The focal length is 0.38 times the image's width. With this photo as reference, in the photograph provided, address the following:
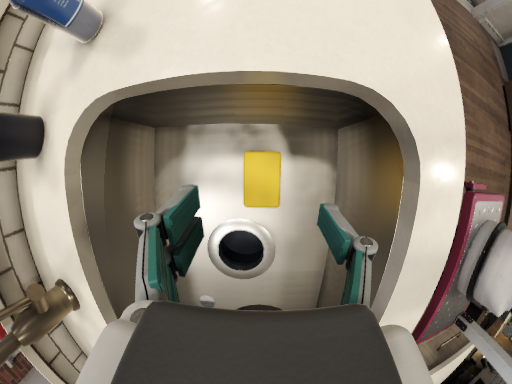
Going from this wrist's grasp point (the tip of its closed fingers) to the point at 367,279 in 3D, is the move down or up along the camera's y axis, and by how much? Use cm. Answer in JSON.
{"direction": "down", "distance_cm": 1.8}

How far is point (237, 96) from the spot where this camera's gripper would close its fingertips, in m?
0.13

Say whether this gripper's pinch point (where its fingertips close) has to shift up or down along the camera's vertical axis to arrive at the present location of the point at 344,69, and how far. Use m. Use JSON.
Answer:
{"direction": "up", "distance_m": 0.112}

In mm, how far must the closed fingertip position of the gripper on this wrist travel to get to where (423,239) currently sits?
163

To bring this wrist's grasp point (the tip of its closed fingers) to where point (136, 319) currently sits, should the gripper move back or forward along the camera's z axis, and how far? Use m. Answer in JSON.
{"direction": "back", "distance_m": 0.095}

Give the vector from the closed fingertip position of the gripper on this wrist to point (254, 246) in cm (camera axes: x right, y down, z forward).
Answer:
(-0.6, 12.0, 35.3)

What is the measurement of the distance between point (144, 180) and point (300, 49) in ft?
1.04

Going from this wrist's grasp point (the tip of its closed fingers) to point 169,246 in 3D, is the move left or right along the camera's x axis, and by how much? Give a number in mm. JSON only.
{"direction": "left", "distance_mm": 56}

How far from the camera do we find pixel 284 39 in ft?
0.37

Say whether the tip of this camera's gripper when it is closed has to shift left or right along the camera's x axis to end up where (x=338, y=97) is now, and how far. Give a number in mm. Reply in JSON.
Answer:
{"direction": "right", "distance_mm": 76}

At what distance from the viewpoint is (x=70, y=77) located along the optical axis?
116 mm

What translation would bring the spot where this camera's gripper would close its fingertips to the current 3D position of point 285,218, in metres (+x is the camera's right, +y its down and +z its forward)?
(0.052, 0.029, 0.221)

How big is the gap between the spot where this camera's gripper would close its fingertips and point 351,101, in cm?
14.7

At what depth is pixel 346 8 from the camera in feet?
0.34

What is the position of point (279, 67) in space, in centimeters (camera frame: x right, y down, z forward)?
(1.7, -8.8, 11.6)

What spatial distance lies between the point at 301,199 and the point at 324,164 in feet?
0.25

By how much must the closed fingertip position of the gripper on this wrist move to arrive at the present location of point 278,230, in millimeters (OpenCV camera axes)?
(40, 52, 225)

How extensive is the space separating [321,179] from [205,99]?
9.61 inches

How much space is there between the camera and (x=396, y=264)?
150 millimetres

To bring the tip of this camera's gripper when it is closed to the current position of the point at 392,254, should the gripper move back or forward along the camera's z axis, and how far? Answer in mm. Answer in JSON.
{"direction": "forward", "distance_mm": 29}
